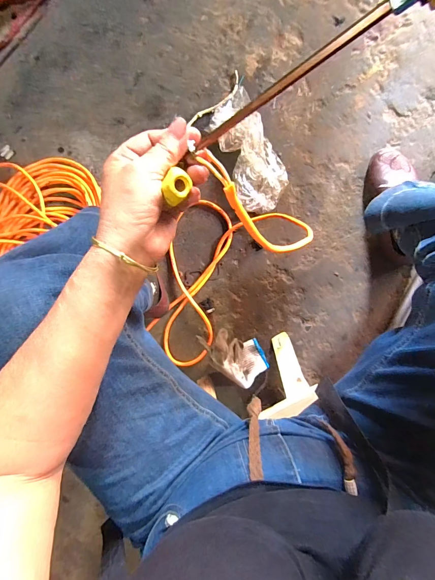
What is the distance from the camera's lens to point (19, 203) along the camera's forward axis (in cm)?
70.7

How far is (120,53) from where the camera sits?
648mm

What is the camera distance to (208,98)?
2.153 ft

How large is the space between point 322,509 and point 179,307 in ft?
1.685

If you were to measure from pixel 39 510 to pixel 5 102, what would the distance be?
32.00 inches

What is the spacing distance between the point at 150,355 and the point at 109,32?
71.1 centimetres

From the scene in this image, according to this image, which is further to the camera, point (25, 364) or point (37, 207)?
point (37, 207)

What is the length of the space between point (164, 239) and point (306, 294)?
1.632ft

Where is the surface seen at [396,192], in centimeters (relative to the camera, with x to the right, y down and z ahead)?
(27.6, -15.1, 45.5)

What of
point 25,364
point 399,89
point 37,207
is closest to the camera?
point 25,364

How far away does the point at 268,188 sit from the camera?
64.2cm

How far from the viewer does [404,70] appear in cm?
59.1

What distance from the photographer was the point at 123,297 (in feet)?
0.782

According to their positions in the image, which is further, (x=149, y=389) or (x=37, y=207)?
(x=37, y=207)

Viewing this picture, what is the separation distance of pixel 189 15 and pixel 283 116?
0.938ft

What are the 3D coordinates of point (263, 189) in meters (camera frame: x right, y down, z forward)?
(0.101, -0.219, 0.641)

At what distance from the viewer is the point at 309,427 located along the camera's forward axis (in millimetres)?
368

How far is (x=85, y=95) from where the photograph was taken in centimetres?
65.6

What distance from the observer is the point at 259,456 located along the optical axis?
0.997ft

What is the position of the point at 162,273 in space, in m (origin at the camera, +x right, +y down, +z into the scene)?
(-0.130, -0.039, 0.700)

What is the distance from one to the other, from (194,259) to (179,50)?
1.480 ft

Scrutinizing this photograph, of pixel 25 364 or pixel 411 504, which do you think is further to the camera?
pixel 411 504

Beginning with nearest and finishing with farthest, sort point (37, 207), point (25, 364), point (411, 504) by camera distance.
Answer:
point (25, 364) → point (411, 504) → point (37, 207)
